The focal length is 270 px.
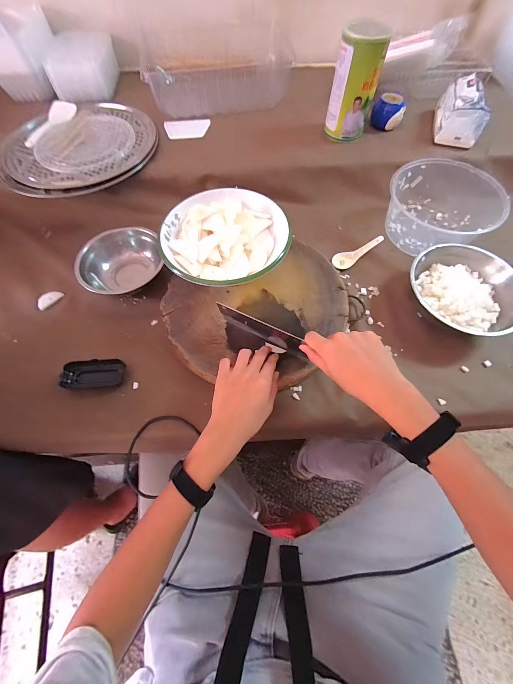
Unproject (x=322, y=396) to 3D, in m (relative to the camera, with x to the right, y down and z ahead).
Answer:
(0.117, 0.096, 0.485)

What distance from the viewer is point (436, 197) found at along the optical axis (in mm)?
686

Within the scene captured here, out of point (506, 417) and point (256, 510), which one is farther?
point (256, 510)

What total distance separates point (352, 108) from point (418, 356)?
57.5 cm

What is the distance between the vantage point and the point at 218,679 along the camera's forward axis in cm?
31.8

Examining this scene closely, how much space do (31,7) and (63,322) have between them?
93.7cm

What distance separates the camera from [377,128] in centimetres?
69.9

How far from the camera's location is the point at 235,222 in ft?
1.67

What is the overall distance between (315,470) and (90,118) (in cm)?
116.7

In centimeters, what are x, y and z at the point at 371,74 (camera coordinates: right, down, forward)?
(24.2, -56.5, 57.7)

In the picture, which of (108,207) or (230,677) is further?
(108,207)

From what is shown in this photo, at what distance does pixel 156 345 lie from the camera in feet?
1.73

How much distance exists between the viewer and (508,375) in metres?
0.51

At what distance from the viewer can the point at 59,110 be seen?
0.72m

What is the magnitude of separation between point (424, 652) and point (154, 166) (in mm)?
1017

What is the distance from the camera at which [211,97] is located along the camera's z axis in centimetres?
71.3

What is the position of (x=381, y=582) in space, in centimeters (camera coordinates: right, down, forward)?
(18.9, 36.4, 41.4)

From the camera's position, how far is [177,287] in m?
0.55

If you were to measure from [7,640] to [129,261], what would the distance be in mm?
1219

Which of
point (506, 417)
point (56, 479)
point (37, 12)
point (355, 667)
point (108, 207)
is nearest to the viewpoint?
point (355, 667)

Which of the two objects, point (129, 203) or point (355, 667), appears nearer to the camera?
point (355, 667)

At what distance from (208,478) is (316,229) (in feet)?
1.89

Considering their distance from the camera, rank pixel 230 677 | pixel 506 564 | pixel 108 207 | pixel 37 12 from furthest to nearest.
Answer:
pixel 37 12, pixel 108 207, pixel 230 677, pixel 506 564
